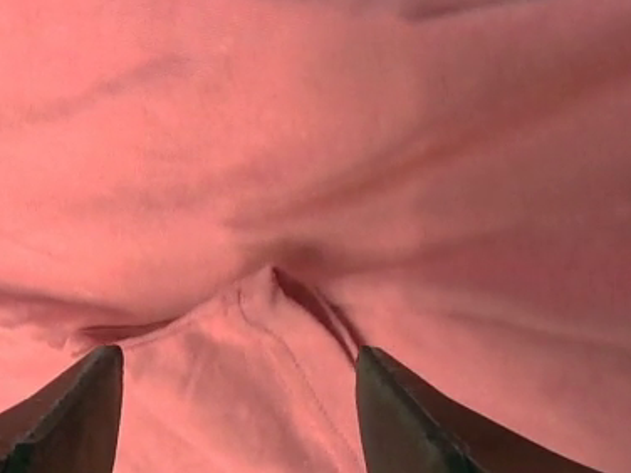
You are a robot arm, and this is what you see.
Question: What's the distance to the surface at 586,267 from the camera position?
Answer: 156 mm

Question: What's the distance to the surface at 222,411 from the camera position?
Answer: 210 mm

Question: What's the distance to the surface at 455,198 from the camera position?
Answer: 166 mm

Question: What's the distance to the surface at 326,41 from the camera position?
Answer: 170 mm

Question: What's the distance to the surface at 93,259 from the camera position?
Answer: 228 mm

